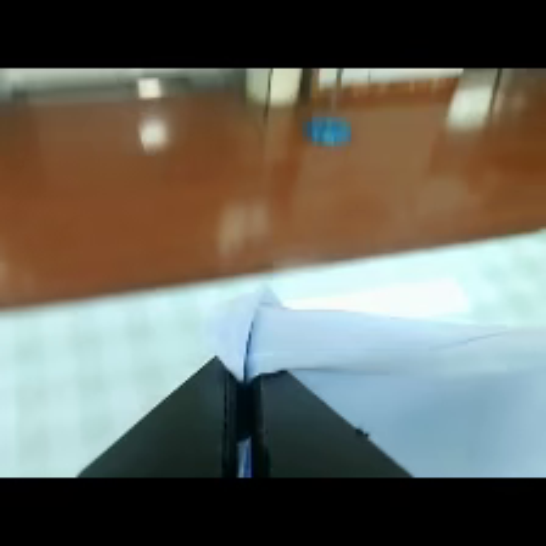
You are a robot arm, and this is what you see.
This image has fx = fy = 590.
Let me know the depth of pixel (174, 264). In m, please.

0.96 metres, roughly.

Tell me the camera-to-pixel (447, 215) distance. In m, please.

Estimated at 1.11 metres.

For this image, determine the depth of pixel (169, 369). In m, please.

I'd say 0.81 metres.

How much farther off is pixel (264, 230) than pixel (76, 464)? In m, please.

Pixel (264, 230) is farther by 0.34 metres.

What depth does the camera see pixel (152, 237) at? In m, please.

1.01 metres from the camera.

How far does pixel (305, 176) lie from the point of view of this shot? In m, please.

Pixel (305, 176) sits about 1.17 metres away.

